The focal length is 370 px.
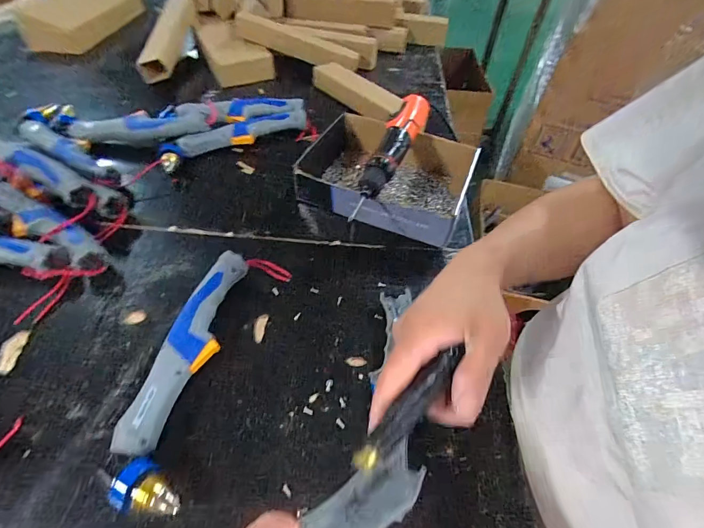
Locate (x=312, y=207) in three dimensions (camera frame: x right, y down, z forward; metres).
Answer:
(-0.061, -0.087, 0.565)

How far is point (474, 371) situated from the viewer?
249 mm

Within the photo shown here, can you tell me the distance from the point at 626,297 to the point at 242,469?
350 millimetres

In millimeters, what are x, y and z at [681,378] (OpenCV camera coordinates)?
(197, 69, 219)

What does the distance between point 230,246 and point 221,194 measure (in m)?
0.117

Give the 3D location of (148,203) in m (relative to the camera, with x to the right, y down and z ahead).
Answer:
(-0.314, -0.094, 0.566)

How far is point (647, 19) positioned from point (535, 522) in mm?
1750

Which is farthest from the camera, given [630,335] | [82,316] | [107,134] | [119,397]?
[107,134]

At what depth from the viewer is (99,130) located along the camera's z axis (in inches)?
24.33

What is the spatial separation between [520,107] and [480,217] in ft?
3.211

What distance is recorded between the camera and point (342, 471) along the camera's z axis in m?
0.334

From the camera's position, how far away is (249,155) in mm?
636

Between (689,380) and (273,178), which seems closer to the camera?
(689,380)

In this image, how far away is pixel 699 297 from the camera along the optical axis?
0.213 m

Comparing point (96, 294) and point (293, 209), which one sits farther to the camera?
point (293, 209)

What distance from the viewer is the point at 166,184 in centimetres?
57.4

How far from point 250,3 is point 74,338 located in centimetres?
93.3

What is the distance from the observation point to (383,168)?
0.494m

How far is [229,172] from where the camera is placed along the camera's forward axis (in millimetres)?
609

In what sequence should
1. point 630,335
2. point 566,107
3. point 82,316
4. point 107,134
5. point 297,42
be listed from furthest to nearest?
point 566,107, point 297,42, point 107,134, point 82,316, point 630,335

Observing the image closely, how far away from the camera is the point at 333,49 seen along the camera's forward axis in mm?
842

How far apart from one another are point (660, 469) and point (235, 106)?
2.436 feet

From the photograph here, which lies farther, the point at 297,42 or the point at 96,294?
the point at 297,42
